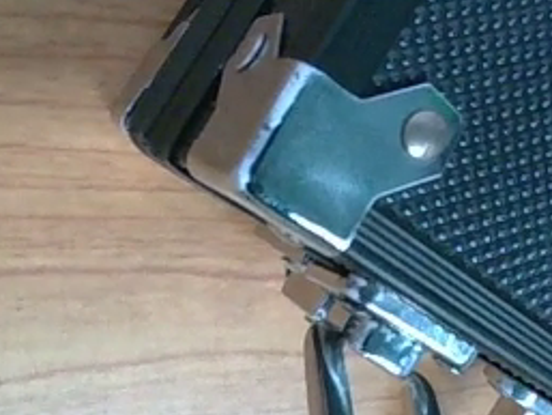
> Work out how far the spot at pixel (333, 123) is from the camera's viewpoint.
8.9 cm from the camera.
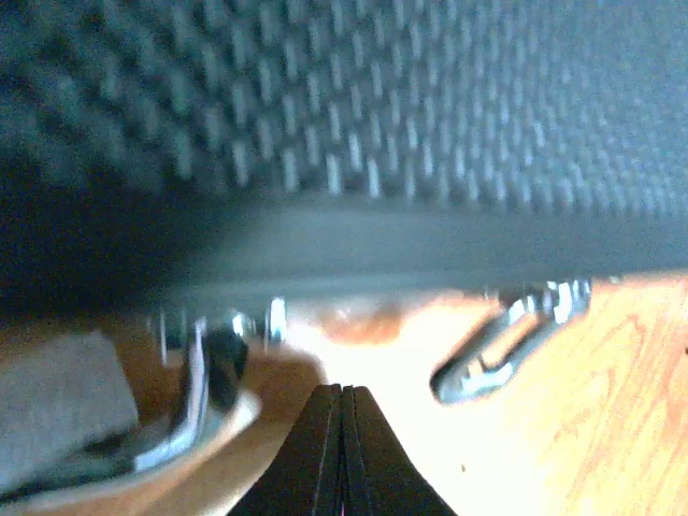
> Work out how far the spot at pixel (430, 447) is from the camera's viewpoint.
11.9 cm from the camera.
